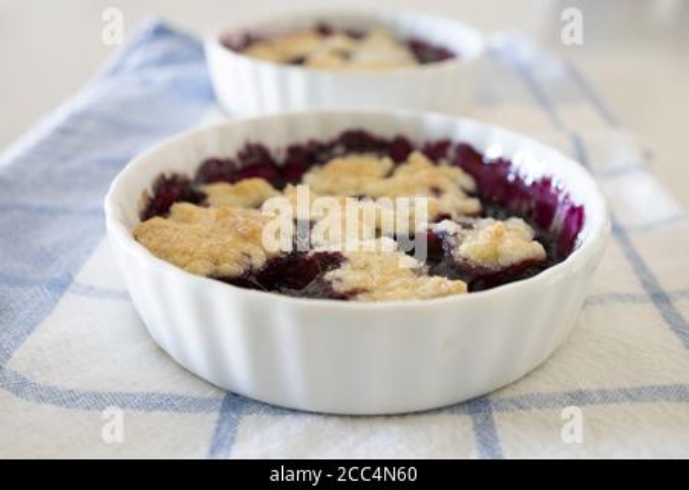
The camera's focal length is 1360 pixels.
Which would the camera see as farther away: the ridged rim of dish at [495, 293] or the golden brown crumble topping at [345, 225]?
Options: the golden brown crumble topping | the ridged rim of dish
the golden brown crumble topping
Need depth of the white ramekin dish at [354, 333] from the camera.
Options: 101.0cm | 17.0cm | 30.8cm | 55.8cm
30.8cm
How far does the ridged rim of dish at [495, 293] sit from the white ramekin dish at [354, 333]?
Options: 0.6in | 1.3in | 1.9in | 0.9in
1.3in
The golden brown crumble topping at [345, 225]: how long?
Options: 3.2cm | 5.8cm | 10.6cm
10.6cm
